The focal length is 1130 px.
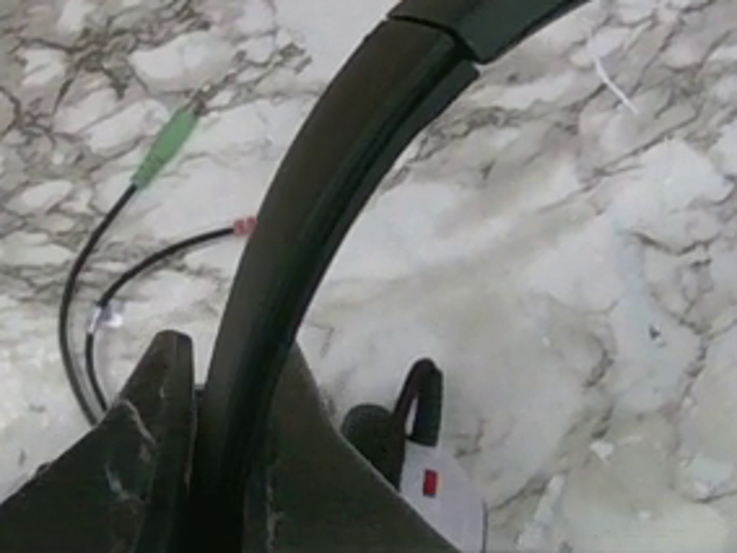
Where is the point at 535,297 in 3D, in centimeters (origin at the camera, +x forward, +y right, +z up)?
(42.5, 6.1, -0.7)

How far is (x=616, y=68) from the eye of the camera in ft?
1.401

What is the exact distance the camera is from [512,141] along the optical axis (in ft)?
1.401

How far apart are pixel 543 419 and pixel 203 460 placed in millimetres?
334

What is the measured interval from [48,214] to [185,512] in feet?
1.193

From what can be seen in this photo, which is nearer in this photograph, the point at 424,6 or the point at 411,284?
the point at 424,6

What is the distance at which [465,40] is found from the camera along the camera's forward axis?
98 millimetres

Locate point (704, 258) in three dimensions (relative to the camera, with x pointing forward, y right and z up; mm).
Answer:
(424, 123, 7)

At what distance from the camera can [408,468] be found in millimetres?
345

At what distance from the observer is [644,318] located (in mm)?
424

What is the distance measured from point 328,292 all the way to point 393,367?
0.037 metres

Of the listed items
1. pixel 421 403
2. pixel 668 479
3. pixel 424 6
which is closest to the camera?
pixel 424 6

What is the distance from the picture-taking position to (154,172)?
0.425 metres

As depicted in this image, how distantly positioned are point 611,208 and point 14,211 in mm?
228

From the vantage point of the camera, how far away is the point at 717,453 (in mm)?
421

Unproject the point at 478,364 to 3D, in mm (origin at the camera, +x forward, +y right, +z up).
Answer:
(424, 40, -32)

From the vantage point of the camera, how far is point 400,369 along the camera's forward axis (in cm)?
42.5

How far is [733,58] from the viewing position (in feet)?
1.399

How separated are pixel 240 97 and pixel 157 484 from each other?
0.351 m

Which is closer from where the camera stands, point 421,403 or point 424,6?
point 424,6

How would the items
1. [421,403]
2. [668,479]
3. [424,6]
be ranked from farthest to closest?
[668,479], [421,403], [424,6]

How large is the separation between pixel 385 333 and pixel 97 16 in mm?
167
